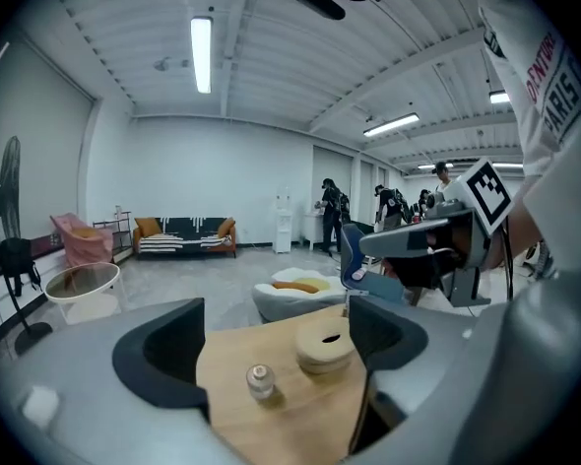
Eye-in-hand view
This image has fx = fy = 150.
What's the spatial distance between the point at (279, 242) and the point at (214, 144)? Report lengths in feet. Answer: 8.0
distance from the point at (330, 140) to the point at (146, 240)? Report lengths in feet. Answer: 15.0
does the point at (146, 240) sit closer to the lens than the point at (330, 140) does
Write 1 for yes and 0 for no. Answer: 1
